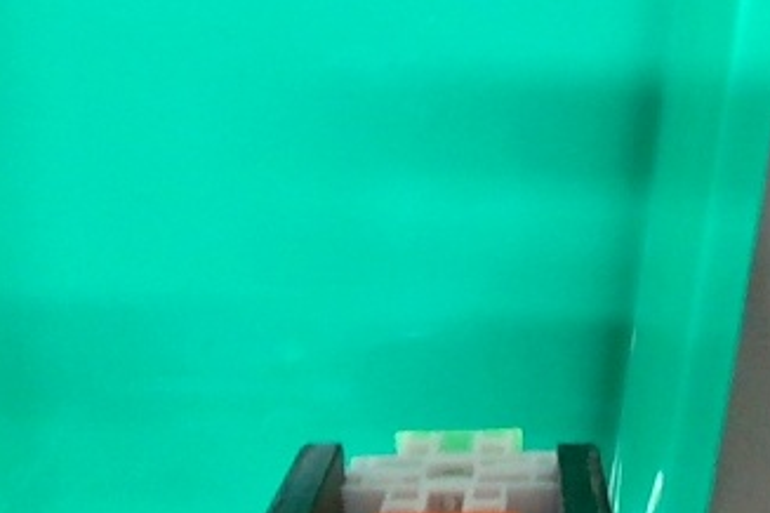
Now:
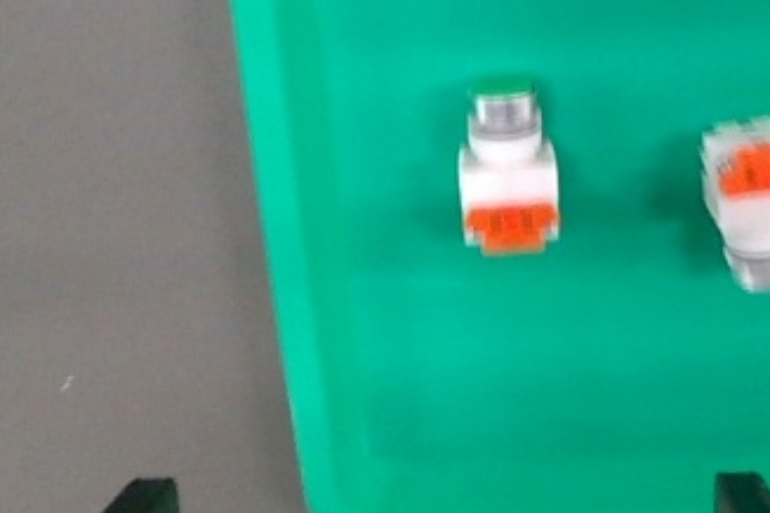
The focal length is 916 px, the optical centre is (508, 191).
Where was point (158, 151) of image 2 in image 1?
out of view
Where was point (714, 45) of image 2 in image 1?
[436, 190]
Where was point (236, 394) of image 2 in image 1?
out of view
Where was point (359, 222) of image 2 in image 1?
out of view
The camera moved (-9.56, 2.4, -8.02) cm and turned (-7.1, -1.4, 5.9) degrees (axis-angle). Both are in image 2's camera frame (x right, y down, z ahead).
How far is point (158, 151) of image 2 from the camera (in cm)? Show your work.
Same point in image 1: out of view, so can't triangulate
Estimated depth: about 36.0 cm
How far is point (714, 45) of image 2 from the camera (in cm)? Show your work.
Same point in image 1: (436, 190)
Lens distortion: small
Corrected for the turn = (436, 190) rotated by (7.1, 1.4, -5.9) degrees = (452, 83)
Parallax in x = 452 - 714 = -262 px
Pixels from centre = 452 - 508 = -56 px
Depth = (focal length * move right - pixels from centre * move ahead) / parallax = (916 * (-9.56) - (-56) * (-8.02)) / (-262) = (-8756.96 - 449.12) / (-262) = -9206.08 / (-262) = 35.1 cm
